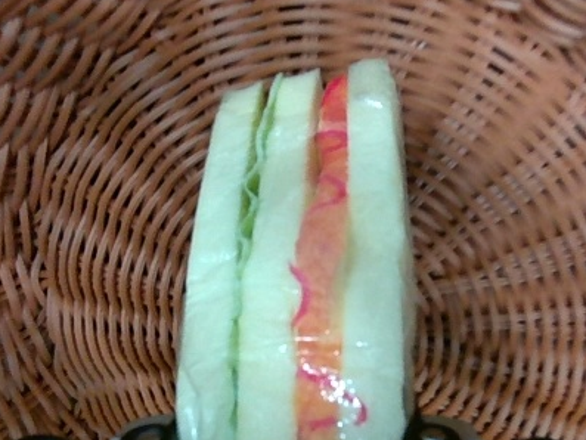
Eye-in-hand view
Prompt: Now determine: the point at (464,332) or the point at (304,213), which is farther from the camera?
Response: The point at (464,332)

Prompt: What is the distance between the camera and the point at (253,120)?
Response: 144 mm

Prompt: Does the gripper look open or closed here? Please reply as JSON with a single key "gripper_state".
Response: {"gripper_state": "open"}

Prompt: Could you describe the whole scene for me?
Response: A wrapped sandwich with pale bread, a leafy green layer and an orange-red filling sits against a brown woven wicker surface. Dark tips, probably the gripper's, peek in at the bottom edge on either side of it.

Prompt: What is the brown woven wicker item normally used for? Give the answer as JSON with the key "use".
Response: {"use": "holding, storing or carrying things"}

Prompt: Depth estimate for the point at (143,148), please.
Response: 191 mm

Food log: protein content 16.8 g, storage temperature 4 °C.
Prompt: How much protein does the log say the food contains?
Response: 16.8 g

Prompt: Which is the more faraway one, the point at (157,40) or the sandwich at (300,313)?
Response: The point at (157,40)

